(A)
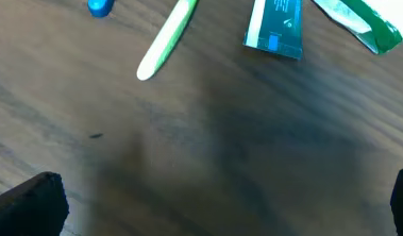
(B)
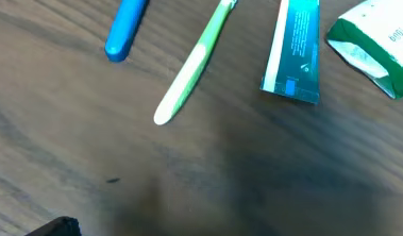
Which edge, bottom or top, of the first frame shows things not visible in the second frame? Bottom
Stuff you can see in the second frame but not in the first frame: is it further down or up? Up
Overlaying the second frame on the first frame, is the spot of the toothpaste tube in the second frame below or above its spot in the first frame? Below
